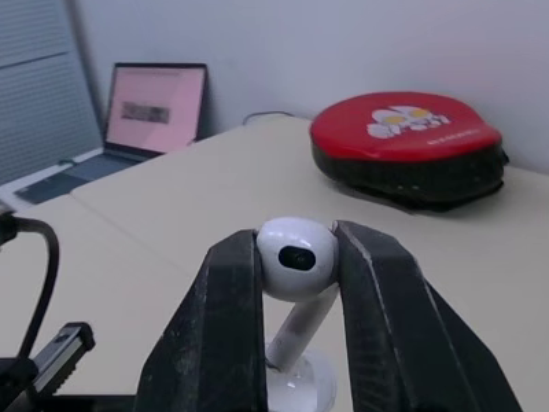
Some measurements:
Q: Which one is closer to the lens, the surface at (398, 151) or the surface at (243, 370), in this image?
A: the surface at (243, 370)
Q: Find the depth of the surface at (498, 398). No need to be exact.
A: about 6 cm
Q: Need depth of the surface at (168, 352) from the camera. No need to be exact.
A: about 7 cm
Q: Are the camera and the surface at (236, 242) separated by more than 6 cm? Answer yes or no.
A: yes
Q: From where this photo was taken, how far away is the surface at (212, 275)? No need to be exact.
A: about 8 cm
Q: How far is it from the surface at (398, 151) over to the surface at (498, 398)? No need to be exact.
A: about 53 cm
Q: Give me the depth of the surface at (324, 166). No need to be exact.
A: about 65 cm
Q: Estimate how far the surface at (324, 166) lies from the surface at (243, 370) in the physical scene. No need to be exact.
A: about 60 cm
